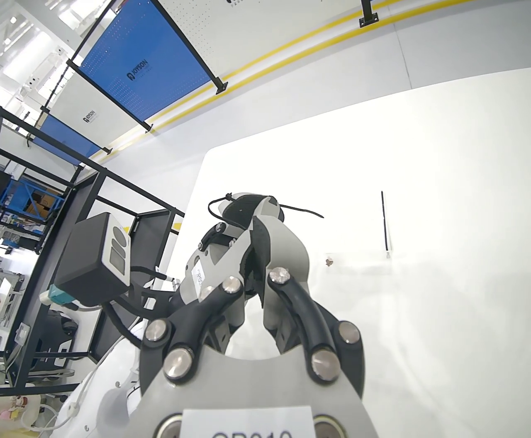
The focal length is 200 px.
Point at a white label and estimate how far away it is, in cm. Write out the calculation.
Location: (274, 422)
Edges: (182, 422), (312, 422)
Span in pixels = 312 - 182 = 130 px
Physical span ≈ 3.0 cm
Depth = focal length * physical span / span in pixels = 200 * 3.0 / 130 = 4.6 cm
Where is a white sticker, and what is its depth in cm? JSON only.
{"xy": [198, 274], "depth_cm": 19.2}
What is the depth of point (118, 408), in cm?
19.5
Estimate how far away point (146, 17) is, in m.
1.813
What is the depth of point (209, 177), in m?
0.631
